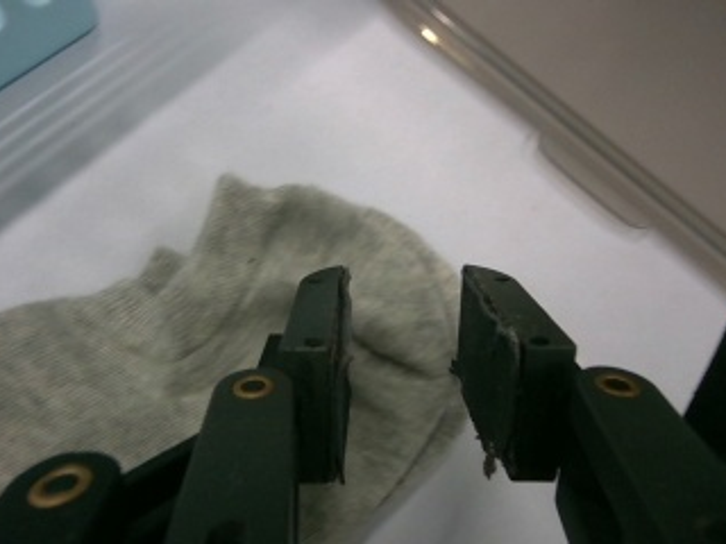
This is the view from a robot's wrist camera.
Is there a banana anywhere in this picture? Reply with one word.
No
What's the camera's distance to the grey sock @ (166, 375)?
Around 10.0 centimeters
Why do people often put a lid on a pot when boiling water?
A lid traps heat, so the water boils faster.
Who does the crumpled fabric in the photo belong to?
I can't tell from the photo who owns it.
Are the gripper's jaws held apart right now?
Yes, they're open.
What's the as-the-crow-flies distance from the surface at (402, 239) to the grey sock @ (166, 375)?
Around 5.9 centimeters
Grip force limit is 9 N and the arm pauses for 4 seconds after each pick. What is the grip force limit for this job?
The grip force limit is 9 N.
